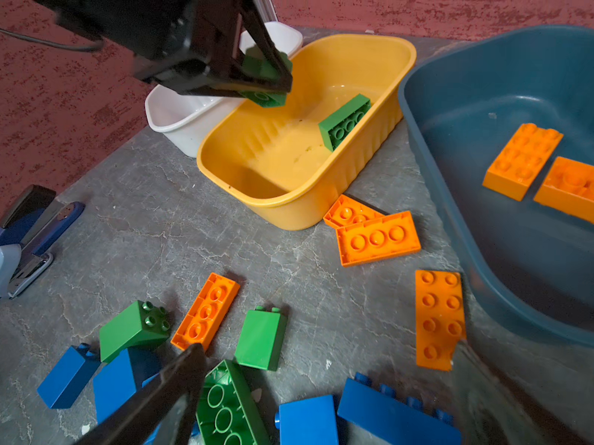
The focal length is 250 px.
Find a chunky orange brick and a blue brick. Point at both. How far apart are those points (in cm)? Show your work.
Chunky orange brick: pixel (512, 172), depth: about 20.6 cm
Blue brick: pixel (59, 390), depth: about 22.2 cm
Difference in the image plane: about 42.9 cm
Depth difference = 22.2 - 20.6 = 1.6 cm
Distance = sqrt(difference in the image plane^2 + depth difference^2) = sqrt(42.9^2 + 1.6^2) = 42.9 cm
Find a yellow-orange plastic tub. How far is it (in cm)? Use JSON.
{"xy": [265, 156], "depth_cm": 33.6}
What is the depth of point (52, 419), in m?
0.23
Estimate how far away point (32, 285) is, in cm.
33.1
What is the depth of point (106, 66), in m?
0.46
